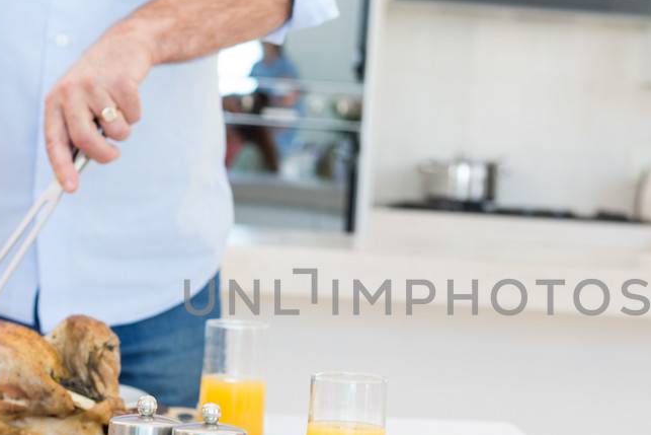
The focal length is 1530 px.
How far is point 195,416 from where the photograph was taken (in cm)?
154

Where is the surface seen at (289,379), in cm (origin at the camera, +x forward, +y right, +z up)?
(281, -7, -30)

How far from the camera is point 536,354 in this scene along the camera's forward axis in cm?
280

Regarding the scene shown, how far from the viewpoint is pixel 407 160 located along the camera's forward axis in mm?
6146

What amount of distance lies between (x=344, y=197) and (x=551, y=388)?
2629 mm

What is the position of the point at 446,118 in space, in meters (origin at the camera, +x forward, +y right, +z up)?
(6.15, 0.49, 0.40)

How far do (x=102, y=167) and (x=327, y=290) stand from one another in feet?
2.21

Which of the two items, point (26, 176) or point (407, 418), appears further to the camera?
point (407, 418)

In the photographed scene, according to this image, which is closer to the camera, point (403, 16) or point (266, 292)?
point (266, 292)

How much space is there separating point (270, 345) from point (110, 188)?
751mm

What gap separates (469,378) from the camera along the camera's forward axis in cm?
282

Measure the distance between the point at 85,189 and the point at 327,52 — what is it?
333cm

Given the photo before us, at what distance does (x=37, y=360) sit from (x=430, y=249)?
1448 millimetres

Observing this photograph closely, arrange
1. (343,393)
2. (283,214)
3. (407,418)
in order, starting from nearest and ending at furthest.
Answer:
(343,393)
(407,418)
(283,214)

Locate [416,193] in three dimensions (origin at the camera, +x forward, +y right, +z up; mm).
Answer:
(6126, 366, 97)

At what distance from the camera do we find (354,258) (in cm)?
264

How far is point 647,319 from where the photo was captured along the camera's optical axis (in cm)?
276

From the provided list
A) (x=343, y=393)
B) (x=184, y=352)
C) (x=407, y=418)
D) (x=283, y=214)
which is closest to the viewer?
(x=343, y=393)

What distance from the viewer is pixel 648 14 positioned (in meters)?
5.78

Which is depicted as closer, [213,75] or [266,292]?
[213,75]

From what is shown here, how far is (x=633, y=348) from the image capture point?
9.20 feet

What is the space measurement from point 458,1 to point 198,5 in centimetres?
408

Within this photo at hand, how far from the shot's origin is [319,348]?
278 centimetres
